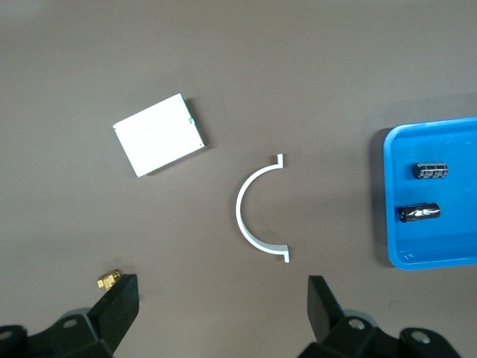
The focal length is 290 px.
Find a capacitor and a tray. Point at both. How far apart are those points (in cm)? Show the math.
Capacitor: pixel (419, 213), depth ≈ 51.0 cm
Tray: pixel (389, 224), depth ≈ 51.1 cm
Difference in the image plane ≈ 5.6 cm
Depth difference = 51.1 − 51.0 = 0.1 cm
Straight-line distance = √(difference in the image plane² + depth difference²) = √(5.6² + 0.1²) = 5.6 cm
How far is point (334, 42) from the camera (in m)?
0.508
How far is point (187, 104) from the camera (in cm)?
52.4
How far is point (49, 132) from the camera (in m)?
0.534
